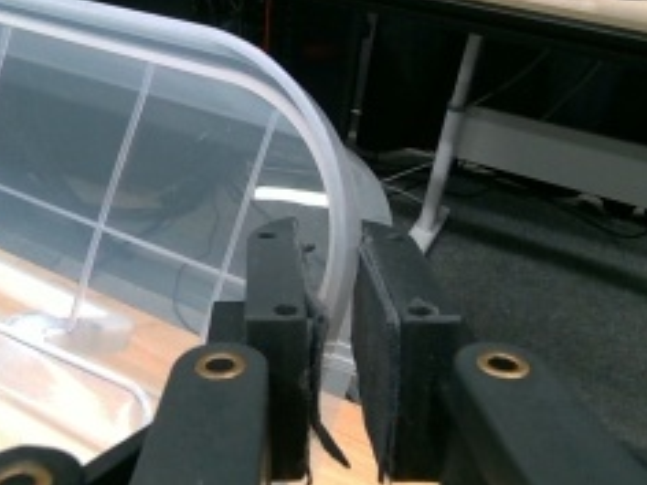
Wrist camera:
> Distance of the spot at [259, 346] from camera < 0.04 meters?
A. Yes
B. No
B
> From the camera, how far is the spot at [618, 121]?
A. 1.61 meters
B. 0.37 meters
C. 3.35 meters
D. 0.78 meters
A
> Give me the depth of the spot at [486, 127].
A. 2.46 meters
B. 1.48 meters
B
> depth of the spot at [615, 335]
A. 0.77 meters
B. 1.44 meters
B
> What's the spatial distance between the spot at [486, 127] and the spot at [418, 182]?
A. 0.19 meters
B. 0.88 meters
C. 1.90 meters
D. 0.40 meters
D
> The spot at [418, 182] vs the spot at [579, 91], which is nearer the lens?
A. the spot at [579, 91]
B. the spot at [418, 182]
A
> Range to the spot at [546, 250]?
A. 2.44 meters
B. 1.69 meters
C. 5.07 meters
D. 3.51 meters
B
